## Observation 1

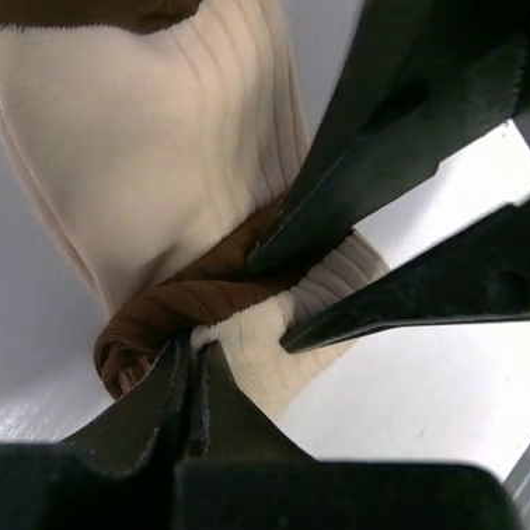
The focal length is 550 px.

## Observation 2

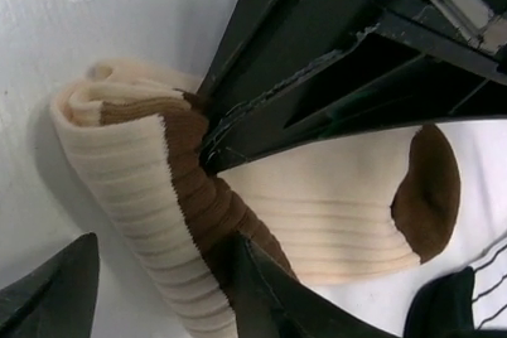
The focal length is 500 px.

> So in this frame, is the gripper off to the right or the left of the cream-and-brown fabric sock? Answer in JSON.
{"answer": "left"}
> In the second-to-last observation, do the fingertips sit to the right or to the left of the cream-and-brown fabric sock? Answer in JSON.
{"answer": "right"}
